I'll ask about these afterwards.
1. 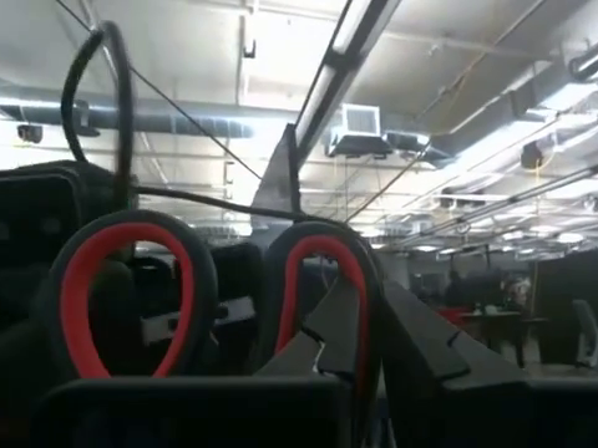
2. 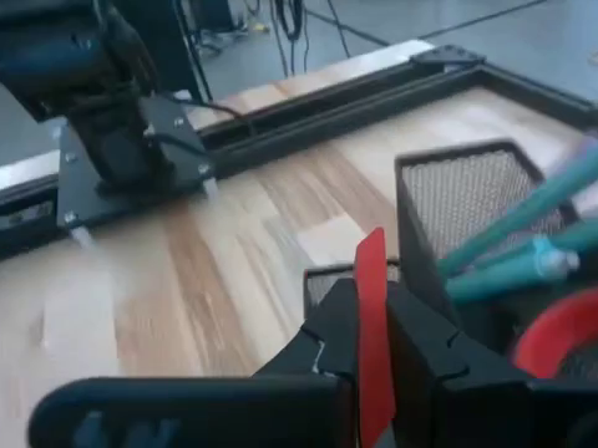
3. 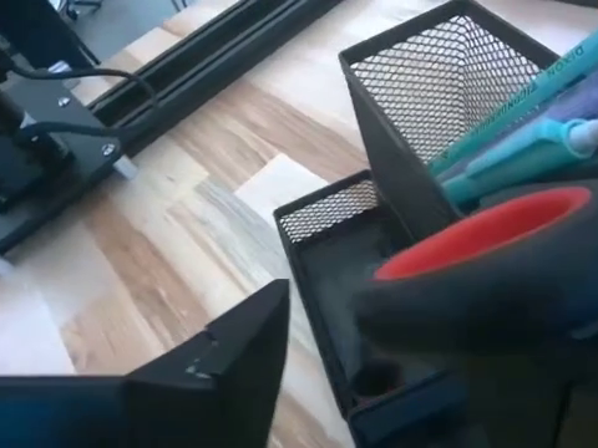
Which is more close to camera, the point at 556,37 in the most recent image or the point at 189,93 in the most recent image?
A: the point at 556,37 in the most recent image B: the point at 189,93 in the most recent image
A: the point at 556,37 in the most recent image

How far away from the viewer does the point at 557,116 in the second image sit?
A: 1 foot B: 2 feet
A: 1 foot

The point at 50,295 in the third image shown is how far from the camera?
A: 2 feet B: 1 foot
B: 1 foot

